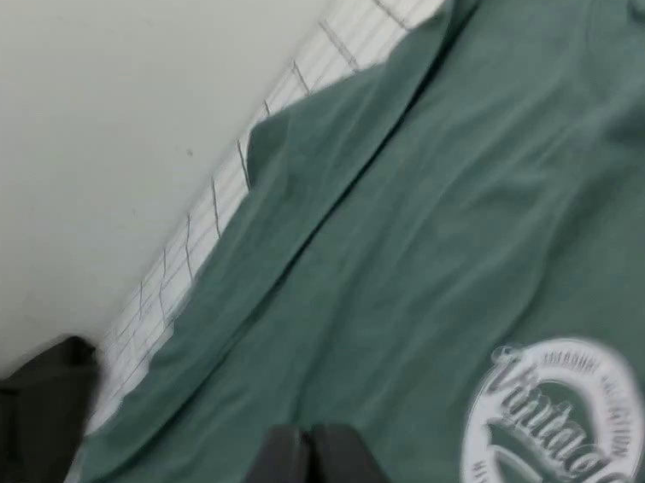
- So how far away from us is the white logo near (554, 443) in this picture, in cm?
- The depth of the white logo near (554, 443) is 28.4 cm.
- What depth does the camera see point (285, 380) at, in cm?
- In this image, the depth of point (285, 380) is roughly 46.3 cm.
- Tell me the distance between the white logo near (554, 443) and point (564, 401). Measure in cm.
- The white logo near (554, 443) and point (564, 401) sit about 1.6 cm from each other.
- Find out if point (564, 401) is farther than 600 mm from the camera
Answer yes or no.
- no
